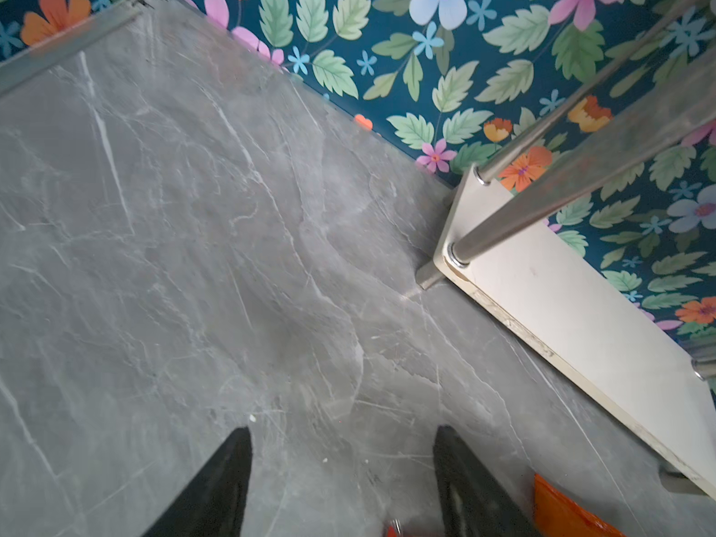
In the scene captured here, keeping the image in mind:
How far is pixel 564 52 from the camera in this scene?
380 mm

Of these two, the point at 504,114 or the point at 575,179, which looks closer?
the point at 575,179

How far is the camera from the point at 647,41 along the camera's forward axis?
1.153 feet

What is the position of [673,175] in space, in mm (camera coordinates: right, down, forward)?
(464, -128, 461)

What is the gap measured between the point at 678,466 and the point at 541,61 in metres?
0.511

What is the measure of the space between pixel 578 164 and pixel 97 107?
42.7 centimetres

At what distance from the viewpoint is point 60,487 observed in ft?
0.589

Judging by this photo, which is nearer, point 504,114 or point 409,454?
point 409,454

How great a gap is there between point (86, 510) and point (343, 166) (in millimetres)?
386

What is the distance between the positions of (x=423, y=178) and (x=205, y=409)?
16.29 inches

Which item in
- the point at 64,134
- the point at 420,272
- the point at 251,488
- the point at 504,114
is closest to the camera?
the point at 251,488

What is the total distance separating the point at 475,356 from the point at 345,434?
197 millimetres

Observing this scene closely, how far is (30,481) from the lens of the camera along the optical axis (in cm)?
17.5

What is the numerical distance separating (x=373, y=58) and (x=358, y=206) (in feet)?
0.670

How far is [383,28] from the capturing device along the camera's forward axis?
0.401 meters

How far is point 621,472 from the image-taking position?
426 millimetres

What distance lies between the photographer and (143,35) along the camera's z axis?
1.148ft

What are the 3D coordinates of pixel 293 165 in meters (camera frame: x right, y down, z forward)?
(-0.080, -0.119, 0.374)

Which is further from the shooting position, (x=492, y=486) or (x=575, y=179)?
(x=575, y=179)

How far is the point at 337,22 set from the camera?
408mm

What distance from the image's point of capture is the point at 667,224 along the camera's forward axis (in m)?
0.520

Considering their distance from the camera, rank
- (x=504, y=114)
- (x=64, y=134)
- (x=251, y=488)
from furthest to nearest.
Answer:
(x=504, y=114) → (x=64, y=134) → (x=251, y=488)

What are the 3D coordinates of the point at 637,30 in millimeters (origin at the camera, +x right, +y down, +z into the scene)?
(313, -250, 351)
